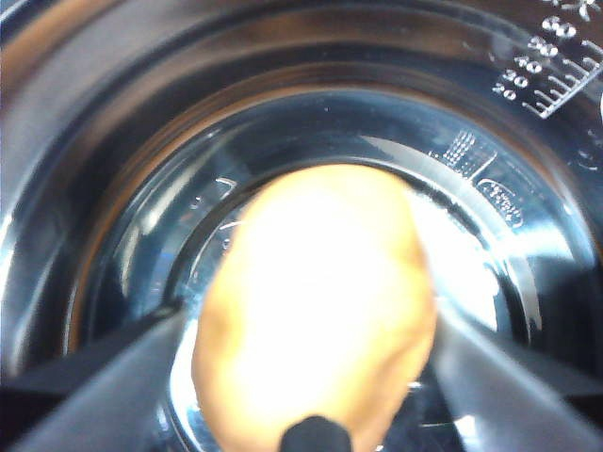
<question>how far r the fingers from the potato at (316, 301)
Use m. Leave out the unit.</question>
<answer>0.047</answer>
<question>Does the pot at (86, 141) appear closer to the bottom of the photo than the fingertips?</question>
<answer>no</answer>
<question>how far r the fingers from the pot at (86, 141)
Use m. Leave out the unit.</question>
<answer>0.084</answer>
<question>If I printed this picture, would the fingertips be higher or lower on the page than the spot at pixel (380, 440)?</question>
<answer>higher</answer>
